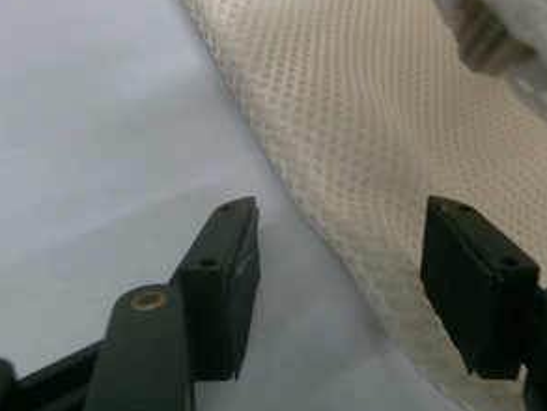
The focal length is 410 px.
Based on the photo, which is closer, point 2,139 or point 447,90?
point 2,139

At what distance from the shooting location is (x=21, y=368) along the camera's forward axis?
10.1cm

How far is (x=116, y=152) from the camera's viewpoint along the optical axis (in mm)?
126

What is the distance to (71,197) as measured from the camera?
118 mm

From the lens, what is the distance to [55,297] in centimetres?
10.8

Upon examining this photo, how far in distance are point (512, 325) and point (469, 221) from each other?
0.023m

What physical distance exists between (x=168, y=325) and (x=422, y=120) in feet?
0.408

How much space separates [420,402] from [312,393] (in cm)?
3.0

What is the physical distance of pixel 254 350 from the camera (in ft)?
0.377

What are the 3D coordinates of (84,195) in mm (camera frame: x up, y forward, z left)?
(3, 119, 53)

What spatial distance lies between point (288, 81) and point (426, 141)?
0.056 meters

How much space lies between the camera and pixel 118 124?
0.129m

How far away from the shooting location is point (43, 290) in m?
0.108

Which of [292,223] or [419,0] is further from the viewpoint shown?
[419,0]

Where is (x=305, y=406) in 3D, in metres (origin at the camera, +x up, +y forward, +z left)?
(-0.056, 0.112, -0.009)

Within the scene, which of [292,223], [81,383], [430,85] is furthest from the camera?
[430,85]

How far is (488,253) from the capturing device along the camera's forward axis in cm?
7.0

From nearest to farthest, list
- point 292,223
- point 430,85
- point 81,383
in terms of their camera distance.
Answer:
point 81,383
point 292,223
point 430,85

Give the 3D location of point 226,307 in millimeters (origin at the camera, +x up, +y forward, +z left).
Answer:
(-18, 73, 8)

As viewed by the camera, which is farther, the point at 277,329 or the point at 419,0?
the point at 419,0

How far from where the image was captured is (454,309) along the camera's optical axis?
7.9cm

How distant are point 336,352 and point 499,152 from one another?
104 millimetres
